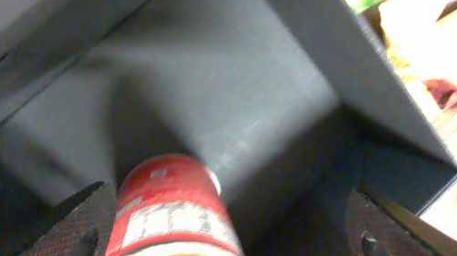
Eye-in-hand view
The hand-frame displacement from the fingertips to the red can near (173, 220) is 2.1 cm to the left, 2.4 cm down and 1.2 cm forward.
